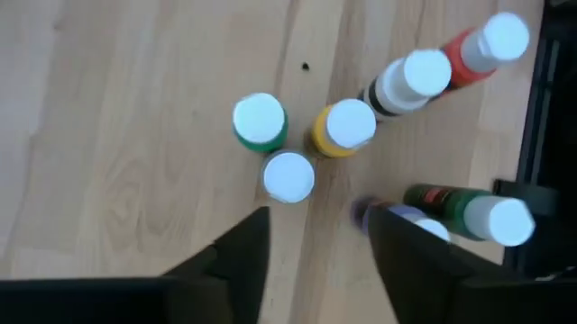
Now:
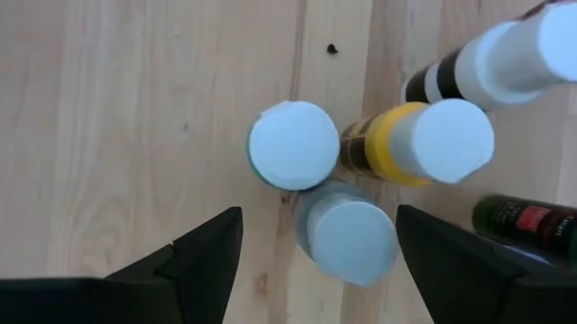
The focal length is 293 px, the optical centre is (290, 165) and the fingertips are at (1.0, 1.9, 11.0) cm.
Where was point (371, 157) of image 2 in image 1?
[313, 139]
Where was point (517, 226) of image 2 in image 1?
[424, 200]
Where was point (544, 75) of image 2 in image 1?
[414, 93]
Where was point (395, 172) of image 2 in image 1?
[326, 146]
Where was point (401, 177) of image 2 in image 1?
[328, 150]
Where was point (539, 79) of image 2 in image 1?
[414, 96]
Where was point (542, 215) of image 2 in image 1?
[437, 192]
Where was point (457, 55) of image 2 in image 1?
[378, 78]
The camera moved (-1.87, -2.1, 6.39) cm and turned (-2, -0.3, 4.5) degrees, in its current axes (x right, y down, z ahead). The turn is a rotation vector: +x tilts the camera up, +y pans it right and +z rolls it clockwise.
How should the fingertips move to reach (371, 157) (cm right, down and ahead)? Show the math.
Same point in image 1: (313, 139)
Lens distortion: small
Without the rotation = (313, 139) rotated by (2, 0.3, -4.5) degrees = (312, 127)
Shift in x = 312 - 371 = -59 px
Pixels from centre = 312 - 290 = 22 px
Depth = (focal length × move right - pixels from centre × move ahead) / shift = (293 × (-1.87) - 22 × 6.39) / (-59) = (-547.91 - 140.58) / (-59) = -688.49 / (-59) = 11.7 cm
Right of the camera = (x - centre x) × depth / focal length = (371 - 290) × 11.7 / 293 = 3.2 cm
Down from the camera = (y - centre y) × depth / focal length = (157 - 165) × 11.7 / 293 = -0.3 cm
Offset = (right, down, depth) - fingertips = (3.2, -0.3, 11.7) - (1.0, 1.9, 11.0) = (2.2, -2.2, 0.7) cm
Is that point where the fingertips would close? maybe
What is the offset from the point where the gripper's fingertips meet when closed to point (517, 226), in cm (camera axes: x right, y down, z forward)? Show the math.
Same point in image 1: (424, 200)
Lens distortion: small
Without the rotation = (424, 200) rotated by (2, 0.3, -4.5) degrees = (427, 179)
Shift in x = 427 - 517 = -90 px
Pixels from centre = 427 - 290 = 137 px
Depth = (focal length × move right - pixels from centre × move ahead) / shift = (293 × (-1.87) - 137 × 6.39) / (-90) = (-547.91 - 875.43) / (-90) = -1423.34 / (-90) = 15.8 cm
Right of the camera ≈ 12.4 cm
Down from the camera ≈ 3.3 cm
Offset = (right, down, depth) - fingertips = (12.4, 3.3, 15.8) - (1.0, 1.9, 11.0) = (11.4, 1.4, 4.8) cm
Is that point where the fingertips would close? no
